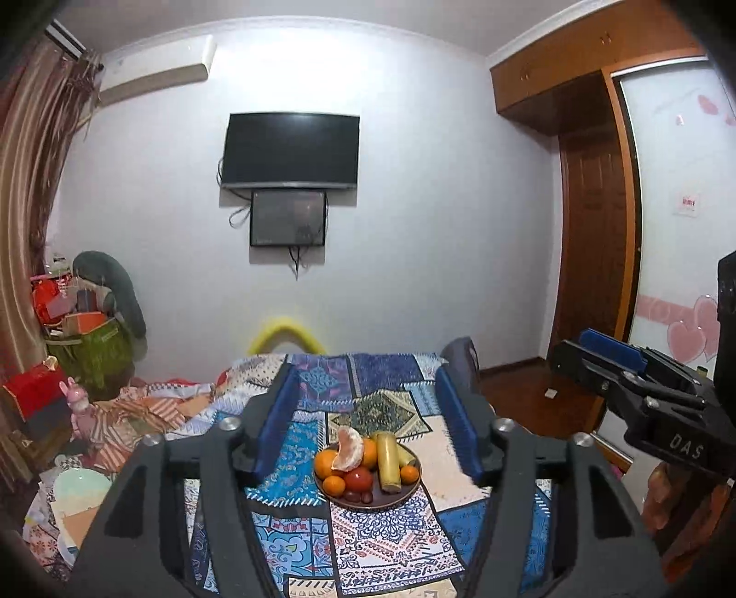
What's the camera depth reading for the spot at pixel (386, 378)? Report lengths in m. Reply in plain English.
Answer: Looks like 0.78m.
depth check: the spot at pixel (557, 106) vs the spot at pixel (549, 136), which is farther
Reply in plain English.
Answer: The spot at pixel (549, 136) is the farther one.
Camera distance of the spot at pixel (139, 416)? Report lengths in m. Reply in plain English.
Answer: About 0.64m from the camera.
